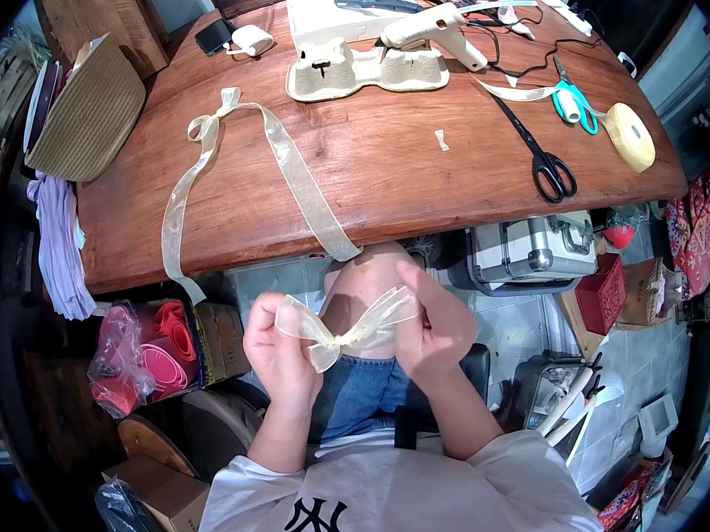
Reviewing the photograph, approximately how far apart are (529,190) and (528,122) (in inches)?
4.13

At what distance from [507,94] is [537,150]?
0.10 metres

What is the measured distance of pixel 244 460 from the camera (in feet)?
0.97

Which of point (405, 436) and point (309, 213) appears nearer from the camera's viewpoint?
point (309, 213)

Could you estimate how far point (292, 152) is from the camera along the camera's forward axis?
0.29 metres

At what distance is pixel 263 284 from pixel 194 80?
81.4cm

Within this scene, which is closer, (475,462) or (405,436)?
(475,462)

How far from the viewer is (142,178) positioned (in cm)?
33.0

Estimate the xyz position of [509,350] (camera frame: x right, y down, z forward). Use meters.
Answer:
(0.611, 0.346, 0.933)

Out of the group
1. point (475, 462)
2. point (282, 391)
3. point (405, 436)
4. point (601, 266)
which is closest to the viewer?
point (282, 391)

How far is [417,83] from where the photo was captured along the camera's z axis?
28.1cm

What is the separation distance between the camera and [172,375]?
685 millimetres

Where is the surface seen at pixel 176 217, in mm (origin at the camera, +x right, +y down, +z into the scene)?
(-230, -60, 296)

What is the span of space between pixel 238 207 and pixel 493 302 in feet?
3.25

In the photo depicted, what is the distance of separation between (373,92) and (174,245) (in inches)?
12.46

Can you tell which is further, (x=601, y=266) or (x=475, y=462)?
(x=601, y=266)

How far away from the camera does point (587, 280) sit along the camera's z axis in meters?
0.69

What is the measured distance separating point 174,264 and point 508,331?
1102mm

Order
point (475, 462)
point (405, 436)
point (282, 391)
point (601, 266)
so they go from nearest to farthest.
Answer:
point (282, 391) < point (475, 462) < point (405, 436) < point (601, 266)

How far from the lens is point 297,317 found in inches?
7.77

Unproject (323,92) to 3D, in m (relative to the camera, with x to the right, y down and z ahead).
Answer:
(-0.041, -0.216, 0.292)

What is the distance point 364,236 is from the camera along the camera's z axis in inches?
11.07

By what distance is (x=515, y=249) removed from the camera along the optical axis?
1.574 feet
